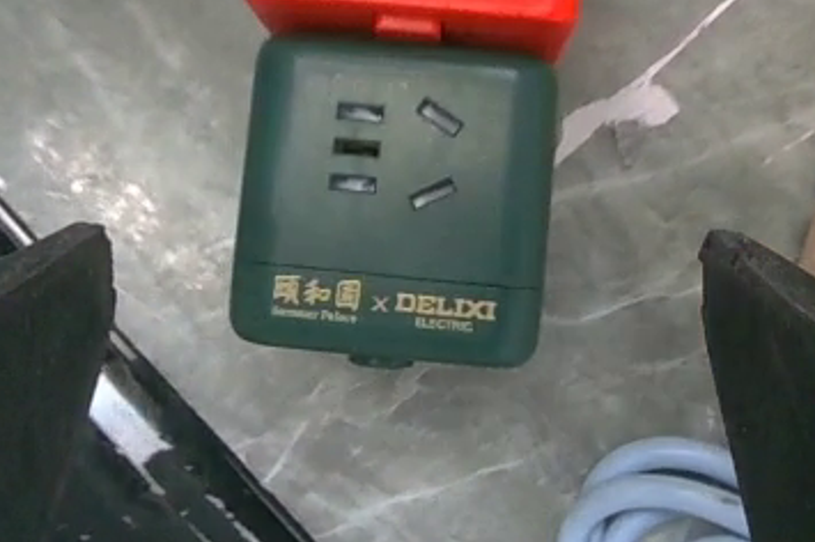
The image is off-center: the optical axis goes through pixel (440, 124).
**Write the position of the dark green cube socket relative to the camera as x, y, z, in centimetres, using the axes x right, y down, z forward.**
[-0.7, 0.1, 17.6]

